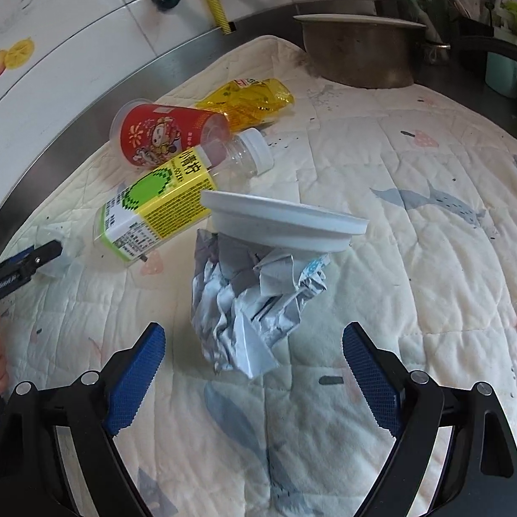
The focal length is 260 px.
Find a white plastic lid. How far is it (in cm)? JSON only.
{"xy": [282, 219], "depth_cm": 10.1}
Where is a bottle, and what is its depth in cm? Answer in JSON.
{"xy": [168, 202], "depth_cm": 18.5}
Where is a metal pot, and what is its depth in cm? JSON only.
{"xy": [361, 51], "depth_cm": 21.1}
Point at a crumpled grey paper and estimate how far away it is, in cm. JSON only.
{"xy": [248, 303], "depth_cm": 11.4}
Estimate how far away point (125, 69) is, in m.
0.26
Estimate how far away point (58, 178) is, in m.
0.26
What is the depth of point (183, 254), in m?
0.20
